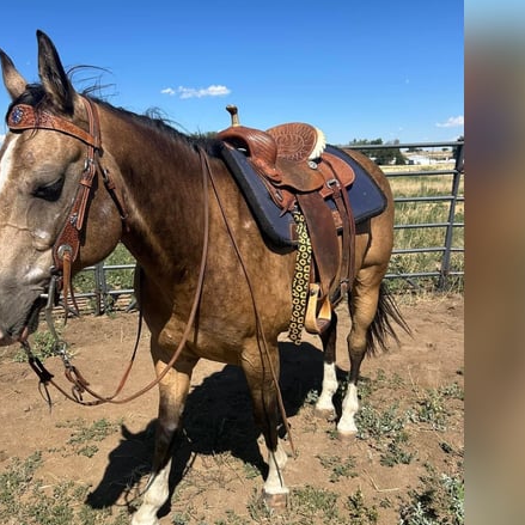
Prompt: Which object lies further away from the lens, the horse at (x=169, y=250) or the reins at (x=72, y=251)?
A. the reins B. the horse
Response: B

